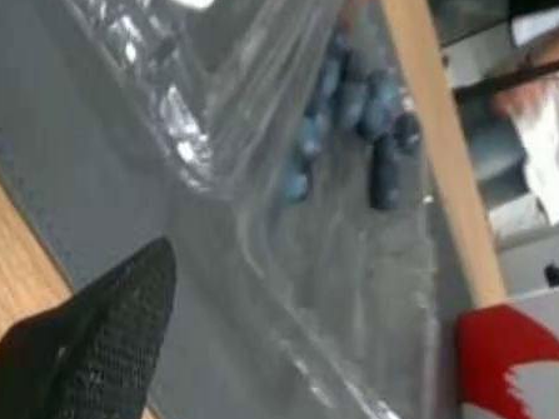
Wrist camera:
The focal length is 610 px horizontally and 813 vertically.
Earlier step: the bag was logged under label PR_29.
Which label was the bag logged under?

The bag was logged under label PR_29.

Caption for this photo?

Clear plastic bag with dark blue pieces

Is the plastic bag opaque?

No, it's see-through.

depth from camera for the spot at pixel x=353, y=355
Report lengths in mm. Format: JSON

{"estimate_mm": 312}

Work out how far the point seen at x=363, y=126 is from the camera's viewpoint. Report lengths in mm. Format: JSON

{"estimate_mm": 350}

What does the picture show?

A clear plastic bag holding small dark blue pieces lies on a grey surface, with a dark textured gripper tip at the lower left and a red and white object at the lower right.

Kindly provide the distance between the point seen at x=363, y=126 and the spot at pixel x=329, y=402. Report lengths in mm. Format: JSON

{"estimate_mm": 126}

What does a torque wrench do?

It tightens a bolt or nut to a set torque.

